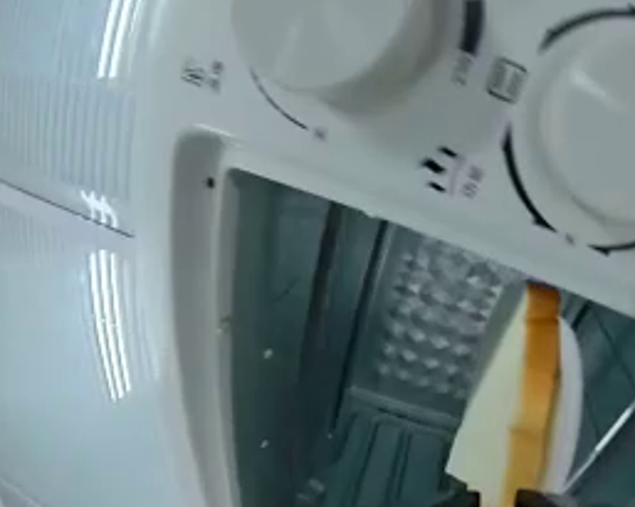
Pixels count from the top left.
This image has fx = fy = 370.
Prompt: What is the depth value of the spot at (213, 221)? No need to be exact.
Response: 12 cm from the camera.

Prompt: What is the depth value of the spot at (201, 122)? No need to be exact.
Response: 10 cm from the camera.

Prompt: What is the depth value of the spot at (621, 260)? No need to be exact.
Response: 7 cm from the camera.

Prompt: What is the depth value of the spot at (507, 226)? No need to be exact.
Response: 8 cm from the camera.

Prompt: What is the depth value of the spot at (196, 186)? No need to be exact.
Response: 11 cm from the camera.

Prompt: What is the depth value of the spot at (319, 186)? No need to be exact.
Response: 9 cm from the camera.

